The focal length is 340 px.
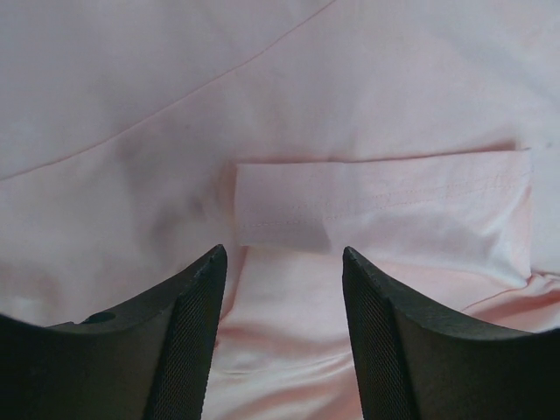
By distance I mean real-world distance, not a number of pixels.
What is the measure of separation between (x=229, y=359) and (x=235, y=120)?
0.415ft

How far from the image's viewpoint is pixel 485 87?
18.6 cm

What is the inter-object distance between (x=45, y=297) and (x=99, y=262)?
0.090 feet

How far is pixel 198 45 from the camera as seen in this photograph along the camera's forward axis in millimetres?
138

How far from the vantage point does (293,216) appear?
0.168 meters

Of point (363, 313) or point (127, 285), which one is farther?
point (127, 285)

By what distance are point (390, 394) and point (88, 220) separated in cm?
13.2

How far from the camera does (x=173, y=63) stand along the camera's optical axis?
137 millimetres

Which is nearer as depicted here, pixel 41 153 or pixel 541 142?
pixel 41 153

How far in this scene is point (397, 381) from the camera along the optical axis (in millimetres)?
77

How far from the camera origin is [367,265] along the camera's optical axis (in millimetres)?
123

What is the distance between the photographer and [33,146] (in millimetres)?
131

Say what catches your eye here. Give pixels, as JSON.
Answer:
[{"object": "stitched hem band", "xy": [385, 197]}]

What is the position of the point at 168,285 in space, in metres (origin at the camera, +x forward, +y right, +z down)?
(0.100, -0.035, 0.022)

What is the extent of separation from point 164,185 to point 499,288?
231 millimetres

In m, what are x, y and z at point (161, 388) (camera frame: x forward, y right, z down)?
(0.075, -0.028, 0.039)

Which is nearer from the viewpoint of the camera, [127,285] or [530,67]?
[127,285]

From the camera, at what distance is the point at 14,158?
0.130 m
